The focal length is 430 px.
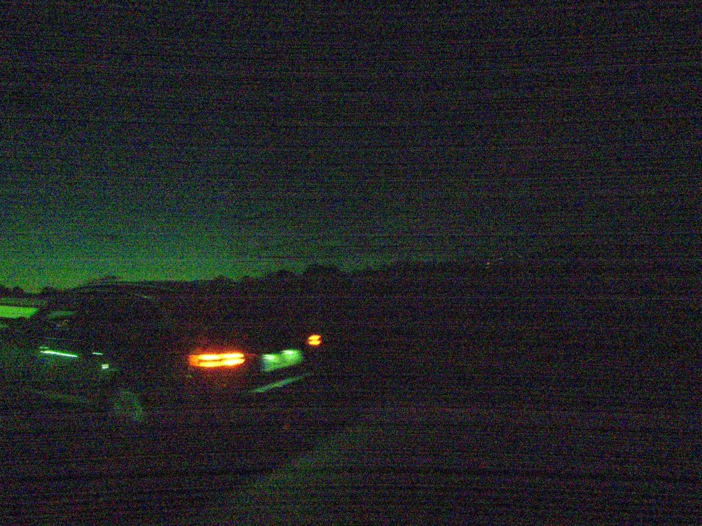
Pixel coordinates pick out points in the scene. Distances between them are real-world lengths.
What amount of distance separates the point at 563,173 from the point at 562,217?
3.47 metres

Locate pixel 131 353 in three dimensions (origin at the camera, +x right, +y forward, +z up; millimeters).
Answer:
(-1790, 3488, -708)

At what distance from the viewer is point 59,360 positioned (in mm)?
3940

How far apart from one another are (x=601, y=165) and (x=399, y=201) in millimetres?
10537

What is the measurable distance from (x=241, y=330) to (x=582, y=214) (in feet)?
49.5

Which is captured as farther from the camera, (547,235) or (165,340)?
(547,235)

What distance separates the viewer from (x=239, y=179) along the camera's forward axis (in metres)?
28.6

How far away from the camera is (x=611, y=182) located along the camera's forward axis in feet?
57.6

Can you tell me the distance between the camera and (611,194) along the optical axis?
1733 cm

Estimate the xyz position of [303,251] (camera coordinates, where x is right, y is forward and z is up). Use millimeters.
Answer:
(-3192, 28619, 753)

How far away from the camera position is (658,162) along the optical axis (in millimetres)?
13805

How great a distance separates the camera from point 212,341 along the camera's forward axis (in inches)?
125

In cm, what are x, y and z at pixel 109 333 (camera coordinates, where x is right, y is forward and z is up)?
(-211, 374, -59)

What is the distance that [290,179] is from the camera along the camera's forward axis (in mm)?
24992

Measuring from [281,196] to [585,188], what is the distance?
1881cm

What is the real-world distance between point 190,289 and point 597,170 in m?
16.5

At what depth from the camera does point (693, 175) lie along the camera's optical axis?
51.9ft

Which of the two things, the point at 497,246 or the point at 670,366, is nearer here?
the point at 670,366

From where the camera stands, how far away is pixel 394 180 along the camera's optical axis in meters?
24.1

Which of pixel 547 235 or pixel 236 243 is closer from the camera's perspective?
pixel 547 235

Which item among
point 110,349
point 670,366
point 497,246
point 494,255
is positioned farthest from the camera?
point 494,255

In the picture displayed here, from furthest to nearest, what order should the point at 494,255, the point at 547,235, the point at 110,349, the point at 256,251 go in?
the point at 256,251 > the point at 494,255 > the point at 547,235 > the point at 110,349

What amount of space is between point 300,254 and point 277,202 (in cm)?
479
